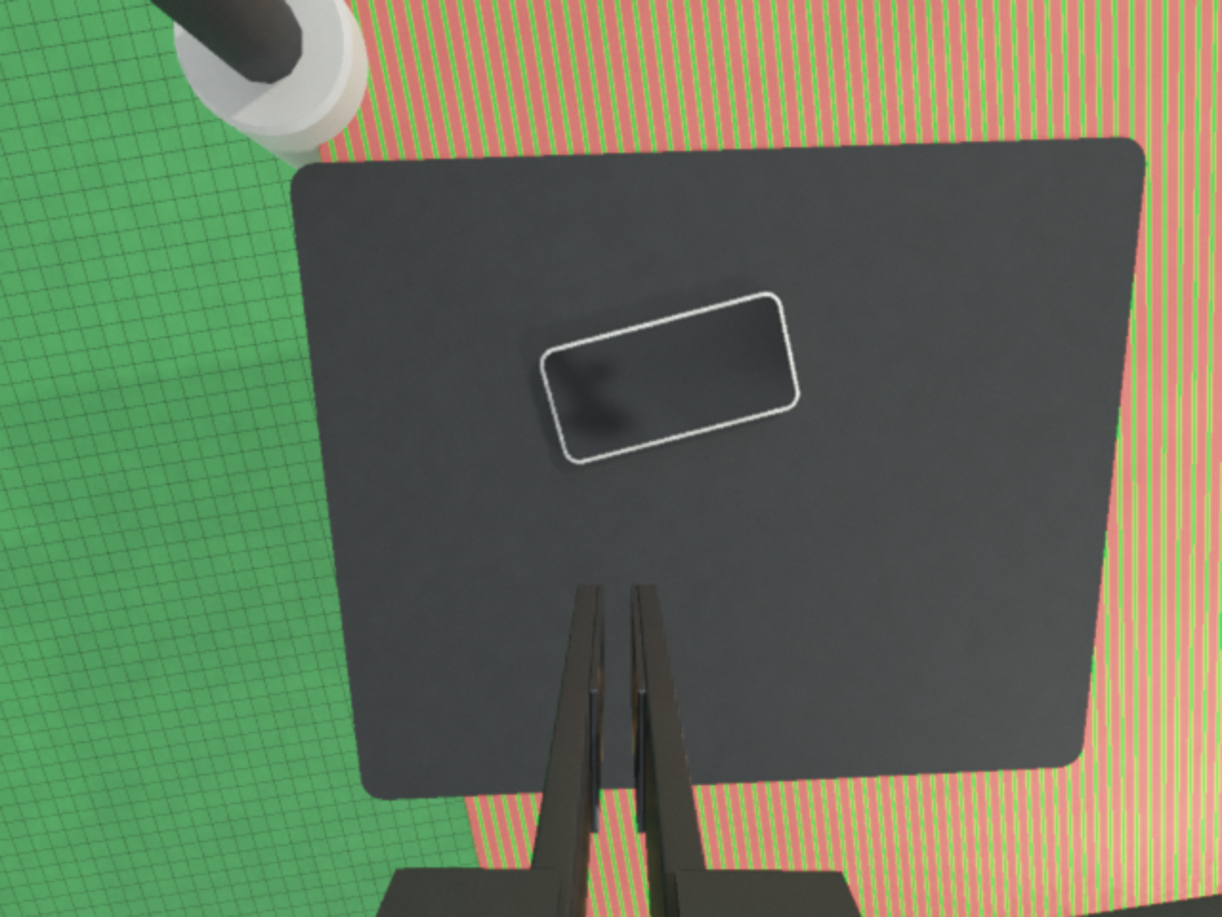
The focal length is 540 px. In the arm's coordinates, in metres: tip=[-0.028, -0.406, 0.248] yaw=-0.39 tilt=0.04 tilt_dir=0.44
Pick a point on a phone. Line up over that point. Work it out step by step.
Phone: pixel (671, 377)
Spot straight below the gripper: (606, 460)
Gap right in the picture: about 0.038 m
Gap up in the picture: about 0.050 m
Picture right, in the arm's axes = (cos(yaw), sin(yaw)) = (cos(-0.39), sin(-0.39)) = (0.925, -0.380)
Picture up, in the arm's axes = (-sin(yaw), cos(yaw)) = (0.380, 0.925)
Move = gap right * picture right + gap up * picture up = 0.038 * (0.925, -0.380) + 0.050 * (0.380, 0.925) = (0.054, 0.032) m
New position = tip + move = (-0.028, -0.406) + (0.054, 0.032) = (0.026, -0.374) m
Length of the move = sqrt(0.054^2 + 0.032^2) = 0.063 m
Lined up already (within 0.02 m)? 0.063 >= 0.02, so no
